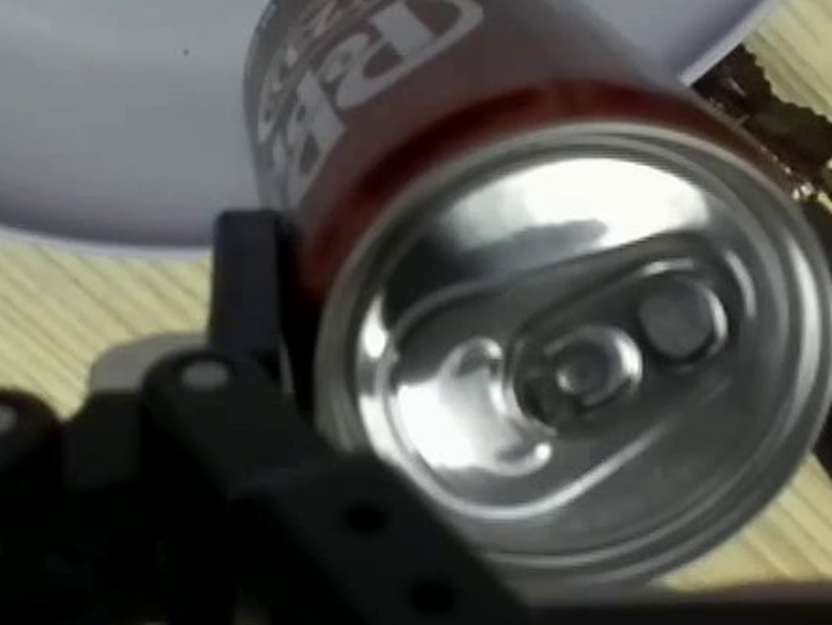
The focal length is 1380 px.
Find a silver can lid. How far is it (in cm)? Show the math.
Pixel: (580, 307)
Edge pixels: (405, 194), (781, 489)
Span in the image = sqrt((781 - 405)**2 + (489 - 194)**2) = 478 px
Real span ~ 5.0 cm
Distance from the camera = focal length * real span / span in the image = 1380 * 5.0 / 478 = 14.4 cm
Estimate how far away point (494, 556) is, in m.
0.146
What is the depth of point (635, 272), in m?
0.142
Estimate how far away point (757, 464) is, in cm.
14.4
